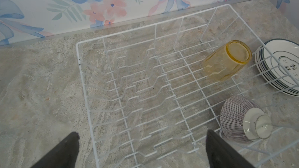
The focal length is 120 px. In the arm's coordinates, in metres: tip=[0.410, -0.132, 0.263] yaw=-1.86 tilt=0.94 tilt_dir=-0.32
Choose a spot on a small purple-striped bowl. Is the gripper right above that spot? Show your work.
Small purple-striped bowl: pixel (241, 118)
Where the gripper would land: (134, 137)
Error right in the picture ≈ 0.243 m
Error up in the picture ≈ 0.034 m
Picture right, in the arm's axes = (cos(yaw), sin(yaw)) = (cos(-1.86), sin(-1.86)) = (-0.285, -0.958)
Picture up, in the arm's axes = (-sin(yaw), cos(yaw)) = (0.958, -0.285)
Move = error right * picture right + error up * picture up = 0.243 * (-0.285, -0.958) + 0.034 * (0.958, -0.285) = (-0.037, -0.242) m
Goal = tip + move = (0.410, -0.132) + (-0.037, -0.242) = (0.373, -0.374) m
Length of the move = sqrt((-0.037)^2 + (-0.242)^2) = 0.245 m
Lined up (within 0.02 m)? 0.245 >= 0.02, so no
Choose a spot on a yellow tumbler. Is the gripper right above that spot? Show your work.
Yellow tumbler: pixel (226, 60)
Where the gripper would land: (134, 137)
Error right in the picture ≈ 0.224 m
Error up in the picture ≈ 0.155 m
Picture right, in the arm's axes = (cos(yaw), sin(yaw)) = (cos(-1.86), sin(-1.86)) = (-0.285, -0.958)
Picture up, in the arm's axes = (-sin(yaw), cos(yaw)) = (0.958, -0.285)
Move = error right * picture right + error up * picture up = 0.224 * (-0.285, -0.958) + 0.155 * (0.958, -0.285) = (0.085, -0.259) m
Goal = tip + move = (0.410, -0.132) + (0.085, -0.259) = (0.495, -0.391) m
Length of the move = sqrt(0.085^2 + (-0.259)^2) = 0.273 m
Lined up (within 0.02 m)? 0.273 >= 0.02, so no
